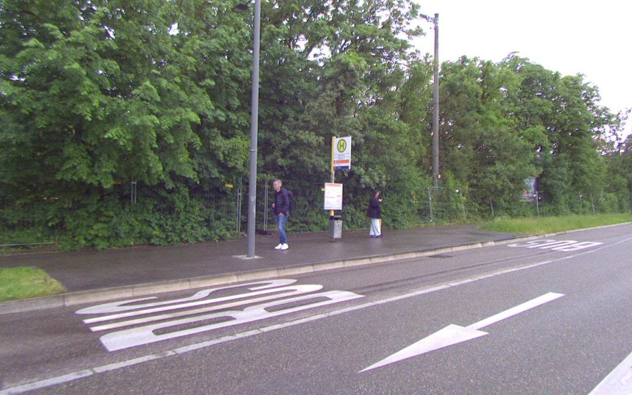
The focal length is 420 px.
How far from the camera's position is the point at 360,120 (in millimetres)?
17814

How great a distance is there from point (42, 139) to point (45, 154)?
48.7 inches

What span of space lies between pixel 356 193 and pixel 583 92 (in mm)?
28416

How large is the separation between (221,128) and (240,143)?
223 cm

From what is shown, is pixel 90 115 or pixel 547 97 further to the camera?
pixel 547 97

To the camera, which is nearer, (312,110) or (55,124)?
(55,124)

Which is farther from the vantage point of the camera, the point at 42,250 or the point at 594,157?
the point at 594,157

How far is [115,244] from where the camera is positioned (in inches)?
443

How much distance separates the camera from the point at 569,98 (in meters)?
35.3

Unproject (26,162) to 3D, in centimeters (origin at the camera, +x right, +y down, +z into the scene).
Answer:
(-683, -79, 970)

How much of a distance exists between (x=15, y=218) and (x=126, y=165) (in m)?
2.85

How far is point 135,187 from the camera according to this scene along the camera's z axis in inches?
482

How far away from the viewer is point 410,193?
21.2 meters

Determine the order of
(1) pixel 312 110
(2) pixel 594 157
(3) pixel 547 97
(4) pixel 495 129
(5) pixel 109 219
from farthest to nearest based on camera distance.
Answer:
(2) pixel 594 157
(3) pixel 547 97
(4) pixel 495 129
(1) pixel 312 110
(5) pixel 109 219

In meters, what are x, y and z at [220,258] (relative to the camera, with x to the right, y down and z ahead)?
(-2.24, 1.36, 9.65)

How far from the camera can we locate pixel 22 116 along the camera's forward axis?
9.75 metres

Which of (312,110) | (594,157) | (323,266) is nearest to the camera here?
(323,266)

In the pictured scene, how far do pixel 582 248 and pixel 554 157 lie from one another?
71.5ft

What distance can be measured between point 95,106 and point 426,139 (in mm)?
20504

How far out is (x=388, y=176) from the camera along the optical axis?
19245 millimetres

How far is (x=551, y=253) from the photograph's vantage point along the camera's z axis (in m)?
12.6

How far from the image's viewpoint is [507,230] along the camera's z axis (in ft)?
62.2

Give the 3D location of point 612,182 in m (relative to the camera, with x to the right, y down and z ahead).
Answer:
(28.44, -1.36, 40.22)
